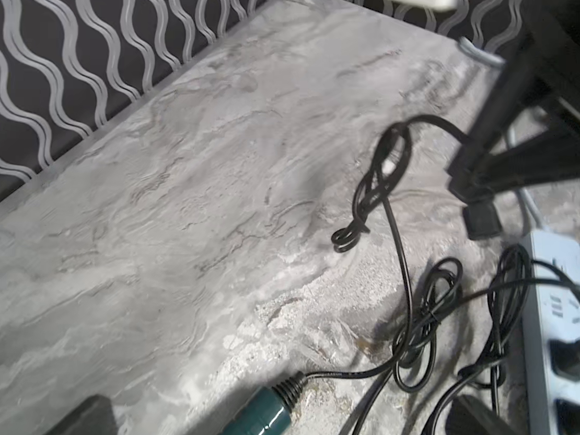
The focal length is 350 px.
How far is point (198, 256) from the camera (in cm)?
34.0
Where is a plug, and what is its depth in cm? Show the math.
Pixel: (575, 356)
Edges: (576, 341), (577, 380)
Apparent size = √((577 - 576)² + (380 - 341)²) = 39 px
Real size ≈ 2.9 cm
Depth = focal length × real size / apparent size = 350 × 2.9 / 39 = 26.0 cm
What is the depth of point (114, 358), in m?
0.288
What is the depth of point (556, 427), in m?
0.249
